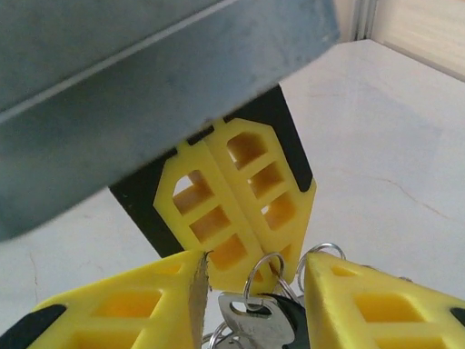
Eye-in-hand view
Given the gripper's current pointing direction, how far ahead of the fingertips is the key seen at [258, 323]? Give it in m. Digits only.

0.008

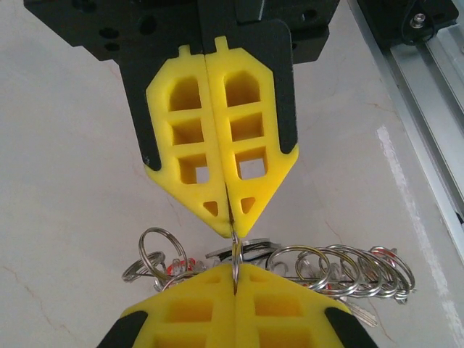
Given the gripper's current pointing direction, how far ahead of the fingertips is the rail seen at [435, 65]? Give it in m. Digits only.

0.210

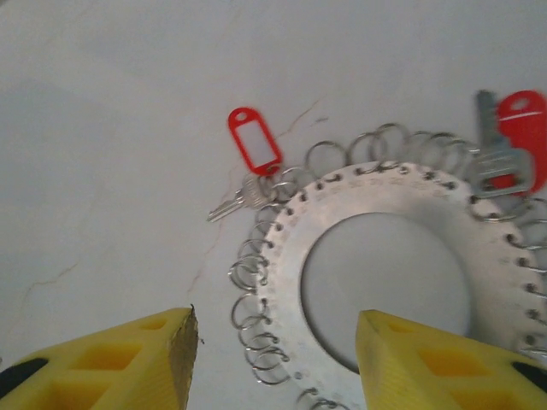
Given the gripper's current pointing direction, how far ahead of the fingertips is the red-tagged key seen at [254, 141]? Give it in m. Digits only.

0.140

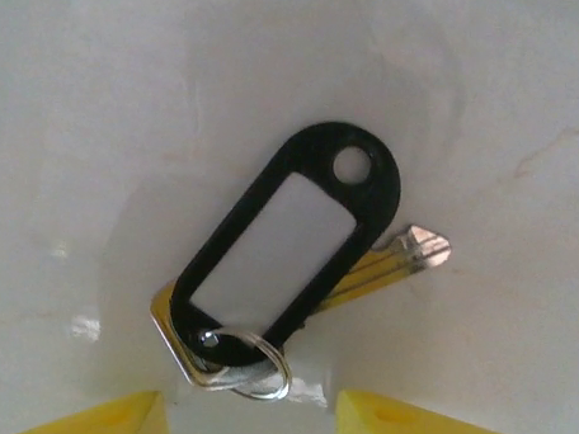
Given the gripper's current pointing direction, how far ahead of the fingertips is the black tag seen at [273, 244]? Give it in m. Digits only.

0.008

